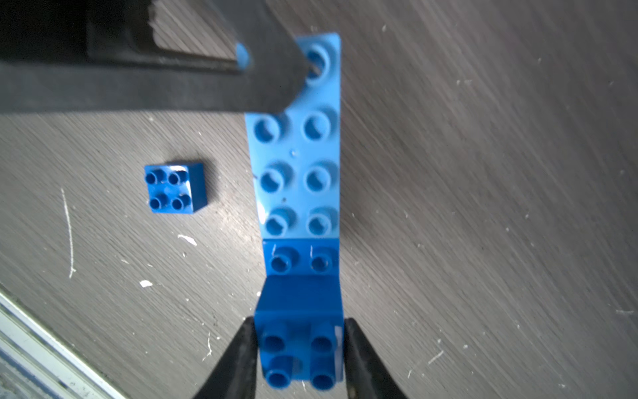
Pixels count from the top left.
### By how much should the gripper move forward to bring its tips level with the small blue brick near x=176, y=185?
Roughly 7.2 cm ahead of the tips.

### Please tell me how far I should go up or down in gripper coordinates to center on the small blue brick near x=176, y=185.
It's 3.1 cm up.

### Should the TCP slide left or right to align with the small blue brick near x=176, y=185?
Left, judging by the image.

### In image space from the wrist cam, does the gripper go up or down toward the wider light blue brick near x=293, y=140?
Should be up.

